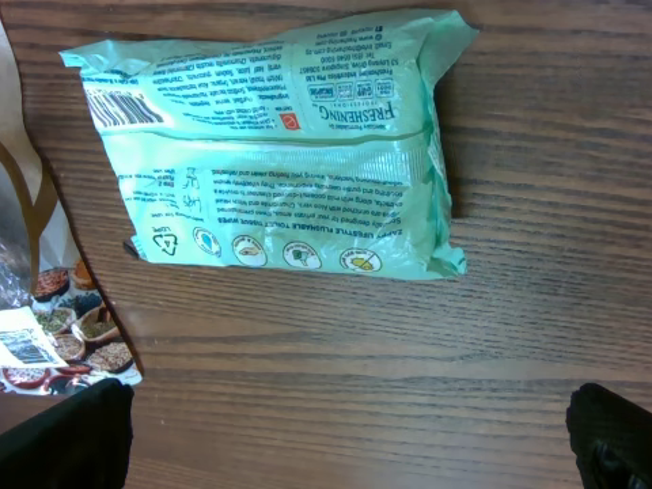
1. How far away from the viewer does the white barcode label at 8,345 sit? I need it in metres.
0.201
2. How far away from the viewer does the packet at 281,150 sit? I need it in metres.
0.126
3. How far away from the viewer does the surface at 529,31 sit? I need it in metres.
0.114
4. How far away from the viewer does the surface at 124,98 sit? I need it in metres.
0.137
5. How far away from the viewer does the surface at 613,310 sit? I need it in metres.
0.146
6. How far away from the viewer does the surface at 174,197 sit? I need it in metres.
0.149
